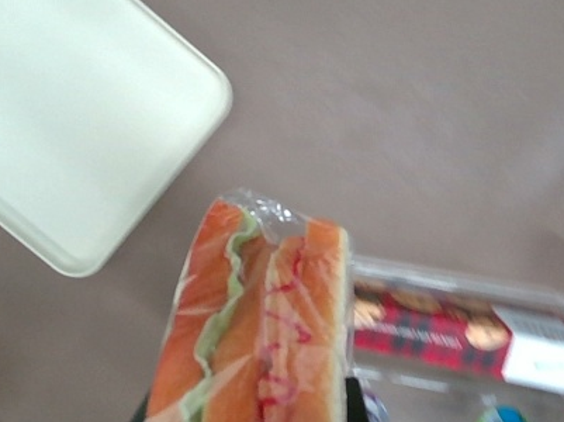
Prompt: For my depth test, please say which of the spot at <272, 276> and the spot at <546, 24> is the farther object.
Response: The spot at <546, 24>, I'd say.

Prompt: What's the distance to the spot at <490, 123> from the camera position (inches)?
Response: The camera is 21.2 in from the spot at <490, 123>.

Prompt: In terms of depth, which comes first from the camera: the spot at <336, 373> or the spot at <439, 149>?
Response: The spot at <336, 373>, it seems.

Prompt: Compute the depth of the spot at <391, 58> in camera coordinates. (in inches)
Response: 21.1 in from the camera.

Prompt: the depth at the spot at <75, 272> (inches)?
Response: The spot at <75, 272> sits about 22.5 in away.

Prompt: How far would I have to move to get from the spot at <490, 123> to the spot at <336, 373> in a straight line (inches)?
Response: About 18.5 in apart.

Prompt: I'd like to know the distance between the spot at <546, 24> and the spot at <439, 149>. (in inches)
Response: The distance is about 6.3 in.

